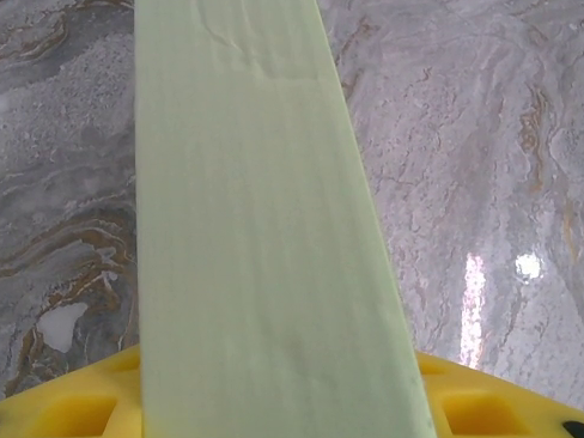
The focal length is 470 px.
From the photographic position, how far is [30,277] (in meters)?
0.206

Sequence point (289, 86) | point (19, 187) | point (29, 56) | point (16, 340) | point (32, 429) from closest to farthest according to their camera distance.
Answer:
point (32, 429)
point (289, 86)
point (16, 340)
point (19, 187)
point (29, 56)

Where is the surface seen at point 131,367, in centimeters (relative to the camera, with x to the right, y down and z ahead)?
(-2.8, 2.6, 8.0)

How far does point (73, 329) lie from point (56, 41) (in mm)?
169

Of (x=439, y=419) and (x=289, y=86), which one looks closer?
(x=439, y=419)

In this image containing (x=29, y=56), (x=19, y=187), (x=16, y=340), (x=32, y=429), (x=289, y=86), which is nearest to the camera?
(x=32, y=429)

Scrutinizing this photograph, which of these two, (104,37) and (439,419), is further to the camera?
(104,37)

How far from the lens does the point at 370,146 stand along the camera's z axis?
0.842 feet

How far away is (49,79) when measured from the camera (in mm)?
250

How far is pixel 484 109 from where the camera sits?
0.908ft

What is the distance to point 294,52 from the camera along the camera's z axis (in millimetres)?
90

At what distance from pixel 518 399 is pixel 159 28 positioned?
0.299ft

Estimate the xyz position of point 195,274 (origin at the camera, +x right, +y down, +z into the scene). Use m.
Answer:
(-0.015, 0.008, 0.071)

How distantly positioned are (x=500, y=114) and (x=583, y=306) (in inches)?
4.49

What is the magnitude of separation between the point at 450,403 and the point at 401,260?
0.163 metres

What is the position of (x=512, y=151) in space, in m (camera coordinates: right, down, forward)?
(0.124, -0.038, 0.267)

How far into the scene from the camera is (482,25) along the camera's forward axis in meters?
0.306

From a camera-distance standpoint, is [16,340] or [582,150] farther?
[582,150]

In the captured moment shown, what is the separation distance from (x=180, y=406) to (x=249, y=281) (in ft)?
0.064

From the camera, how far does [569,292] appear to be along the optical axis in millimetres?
235

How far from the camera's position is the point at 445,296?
227mm

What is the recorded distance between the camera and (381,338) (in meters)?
0.069

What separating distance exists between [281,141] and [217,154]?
0.037 ft
